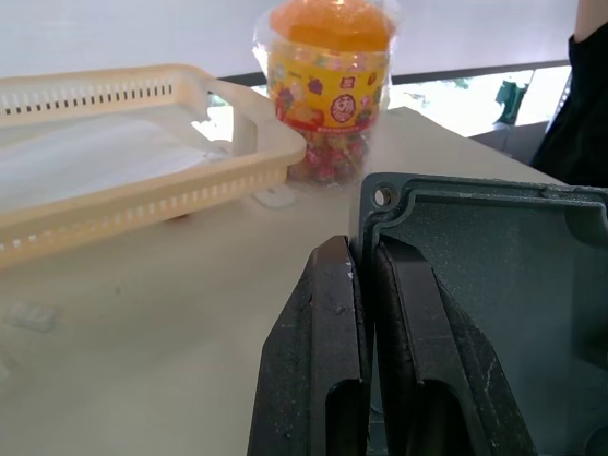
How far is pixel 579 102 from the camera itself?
844 mm

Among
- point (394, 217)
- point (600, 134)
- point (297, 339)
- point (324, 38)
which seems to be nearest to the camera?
point (297, 339)

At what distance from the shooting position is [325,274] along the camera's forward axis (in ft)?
0.250

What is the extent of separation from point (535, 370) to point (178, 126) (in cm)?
43.9

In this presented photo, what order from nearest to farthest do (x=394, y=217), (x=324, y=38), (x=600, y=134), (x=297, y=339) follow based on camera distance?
1. (x=297, y=339)
2. (x=394, y=217)
3. (x=324, y=38)
4. (x=600, y=134)

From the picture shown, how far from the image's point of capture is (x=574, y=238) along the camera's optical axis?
4.33 inches

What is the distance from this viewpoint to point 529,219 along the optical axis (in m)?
0.108

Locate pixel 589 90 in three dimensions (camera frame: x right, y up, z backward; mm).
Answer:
(573, 276, -823)

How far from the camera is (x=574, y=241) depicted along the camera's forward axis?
0.361 ft

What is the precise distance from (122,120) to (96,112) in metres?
0.025

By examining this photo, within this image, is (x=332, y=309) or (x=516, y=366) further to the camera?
(x=516, y=366)

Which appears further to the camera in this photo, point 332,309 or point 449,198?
point 449,198

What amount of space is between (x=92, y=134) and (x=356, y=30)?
27.9 centimetres

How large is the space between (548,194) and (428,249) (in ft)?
0.101

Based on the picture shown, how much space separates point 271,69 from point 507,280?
15.99 inches

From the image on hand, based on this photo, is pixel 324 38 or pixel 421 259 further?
pixel 324 38

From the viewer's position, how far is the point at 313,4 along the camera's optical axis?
42.4 cm

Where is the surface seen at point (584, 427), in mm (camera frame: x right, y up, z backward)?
(75, -53, -112)

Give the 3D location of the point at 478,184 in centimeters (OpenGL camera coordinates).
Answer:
(4.0, 1.0, -9.6)

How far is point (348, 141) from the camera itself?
1.465 feet

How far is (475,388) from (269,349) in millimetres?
29

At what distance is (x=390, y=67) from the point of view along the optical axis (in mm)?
446

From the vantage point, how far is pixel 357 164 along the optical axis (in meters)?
0.461
